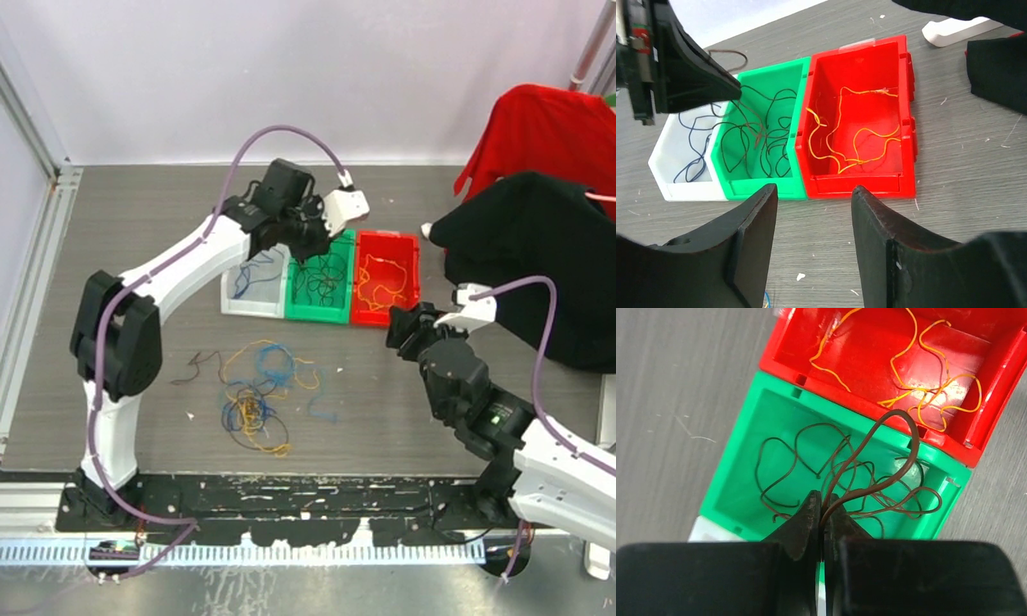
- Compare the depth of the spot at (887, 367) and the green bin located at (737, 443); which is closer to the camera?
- The green bin located at (737, 443) sits closer.
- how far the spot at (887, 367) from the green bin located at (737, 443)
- Estimated: 15.2 cm.
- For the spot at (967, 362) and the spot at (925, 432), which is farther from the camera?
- That's the spot at (967, 362).
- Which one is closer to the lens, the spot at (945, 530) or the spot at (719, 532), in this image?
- That's the spot at (719, 532).
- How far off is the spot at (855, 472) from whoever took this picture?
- It's about 26.2 cm away.
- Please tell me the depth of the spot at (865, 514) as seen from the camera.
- Around 26.0 cm.
